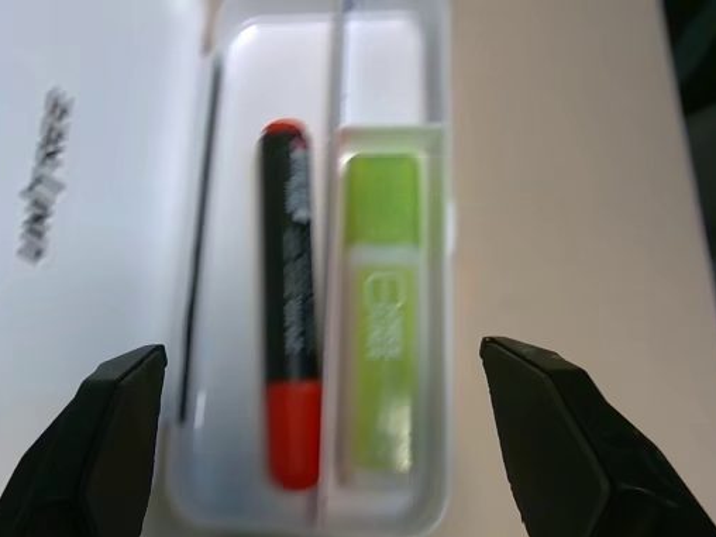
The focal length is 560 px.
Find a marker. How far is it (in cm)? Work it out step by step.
Location: (291, 337)
Edge pixels: (286, 120), (296, 489)
Apparent size = sqrt((296 - 286)**2 + (489 - 120)**2) = 369 px
True size ~ 12.4 cm
Depth = focal length * true size / apparent size = 560 * 12.4 / 369 = 18.8 cm
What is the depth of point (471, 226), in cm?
19.4
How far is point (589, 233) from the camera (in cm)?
18.9
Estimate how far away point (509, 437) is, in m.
0.111
